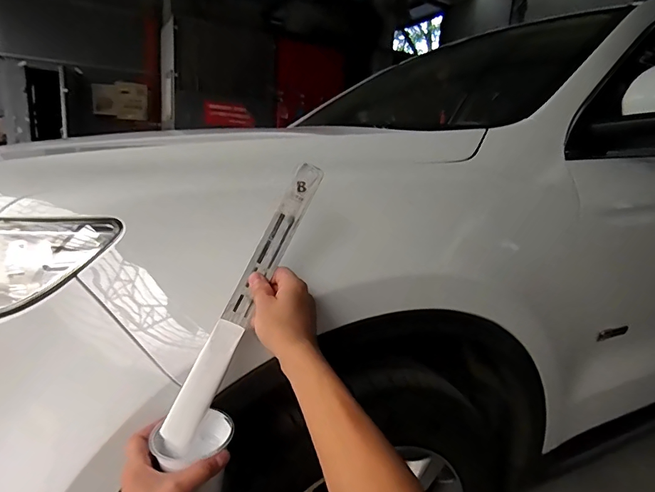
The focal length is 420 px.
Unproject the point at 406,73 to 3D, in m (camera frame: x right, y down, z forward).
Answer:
(0.378, -0.825, 2.024)

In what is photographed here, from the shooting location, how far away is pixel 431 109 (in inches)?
62.19

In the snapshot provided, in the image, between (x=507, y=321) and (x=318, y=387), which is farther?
(x=507, y=321)

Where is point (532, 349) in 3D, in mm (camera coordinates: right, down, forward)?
(388, 196, 800)

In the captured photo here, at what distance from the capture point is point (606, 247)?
0.905 metres

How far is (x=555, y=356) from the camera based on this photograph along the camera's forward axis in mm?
872

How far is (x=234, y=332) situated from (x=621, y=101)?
0.943 meters

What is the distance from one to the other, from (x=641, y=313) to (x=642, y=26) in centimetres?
69.9

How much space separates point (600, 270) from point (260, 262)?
2.555 feet

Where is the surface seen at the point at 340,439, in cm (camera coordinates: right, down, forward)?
(1.1, 15.6, 34.1)

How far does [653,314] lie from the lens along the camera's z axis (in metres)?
0.990

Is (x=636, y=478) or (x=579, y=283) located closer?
(x=579, y=283)

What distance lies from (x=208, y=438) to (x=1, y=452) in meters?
0.318

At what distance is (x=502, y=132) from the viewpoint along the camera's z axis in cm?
82.8

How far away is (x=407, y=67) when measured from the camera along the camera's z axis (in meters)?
2.004

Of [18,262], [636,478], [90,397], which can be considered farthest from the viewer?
[636,478]

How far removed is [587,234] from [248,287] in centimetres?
74.2

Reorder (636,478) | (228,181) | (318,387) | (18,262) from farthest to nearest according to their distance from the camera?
1. (636,478)
2. (228,181)
3. (18,262)
4. (318,387)

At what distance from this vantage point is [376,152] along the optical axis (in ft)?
2.470

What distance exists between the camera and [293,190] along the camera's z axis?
497mm

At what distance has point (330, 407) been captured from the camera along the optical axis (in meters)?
0.358

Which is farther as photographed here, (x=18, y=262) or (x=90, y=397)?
(x=90, y=397)

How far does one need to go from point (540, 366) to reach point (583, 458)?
0.415 metres
